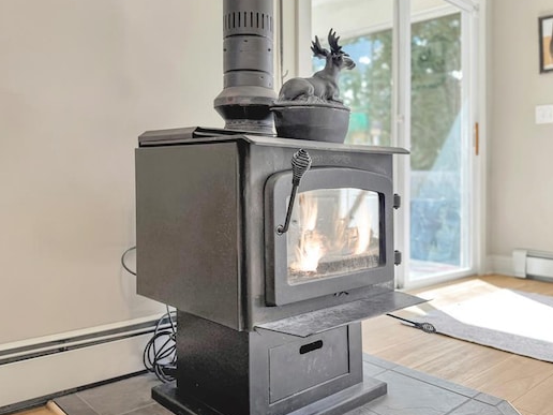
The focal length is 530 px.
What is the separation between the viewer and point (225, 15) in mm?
1565

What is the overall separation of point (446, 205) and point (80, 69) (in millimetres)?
2599

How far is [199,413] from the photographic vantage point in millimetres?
1386

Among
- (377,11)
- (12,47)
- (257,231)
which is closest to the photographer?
(257,231)

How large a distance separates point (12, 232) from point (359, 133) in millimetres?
2280

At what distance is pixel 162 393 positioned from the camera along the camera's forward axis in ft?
5.01

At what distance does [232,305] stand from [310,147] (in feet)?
1.42

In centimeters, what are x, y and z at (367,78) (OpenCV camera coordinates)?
(56, -79, 328)

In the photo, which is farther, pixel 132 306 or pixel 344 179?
pixel 132 306

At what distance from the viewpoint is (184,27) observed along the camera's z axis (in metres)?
1.90

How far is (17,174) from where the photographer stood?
4.99ft

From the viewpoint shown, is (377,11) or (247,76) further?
(377,11)

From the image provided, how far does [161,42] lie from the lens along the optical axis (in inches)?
72.5

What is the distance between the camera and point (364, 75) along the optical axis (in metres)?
3.28

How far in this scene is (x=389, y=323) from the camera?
2423 mm

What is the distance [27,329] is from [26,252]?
0.75ft

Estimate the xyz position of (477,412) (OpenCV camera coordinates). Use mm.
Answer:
(554, 565, 1445)

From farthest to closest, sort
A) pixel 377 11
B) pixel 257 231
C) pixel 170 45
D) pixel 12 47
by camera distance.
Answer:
pixel 377 11 → pixel 170 45 → pixel 12 47 → pixel 257 231

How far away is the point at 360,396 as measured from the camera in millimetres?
1488

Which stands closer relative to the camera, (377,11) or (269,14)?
(269,14)

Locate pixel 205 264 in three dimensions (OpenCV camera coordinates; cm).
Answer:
(-18, 14, 130)

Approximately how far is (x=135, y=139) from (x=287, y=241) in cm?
75

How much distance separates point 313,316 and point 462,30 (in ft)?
9.67
